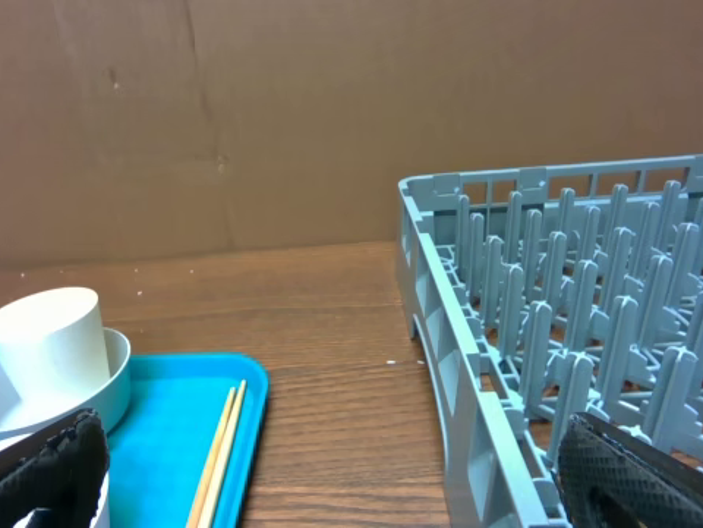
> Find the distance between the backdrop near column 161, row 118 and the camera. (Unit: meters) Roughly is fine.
0.55 m
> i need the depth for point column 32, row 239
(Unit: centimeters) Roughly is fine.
61 cm
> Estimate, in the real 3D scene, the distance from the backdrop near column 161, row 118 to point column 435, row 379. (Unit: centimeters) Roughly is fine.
44 cm
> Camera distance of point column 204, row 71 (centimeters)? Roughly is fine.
53 cm
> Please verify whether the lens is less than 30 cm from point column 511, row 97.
no
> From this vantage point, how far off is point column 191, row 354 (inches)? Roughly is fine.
16 in
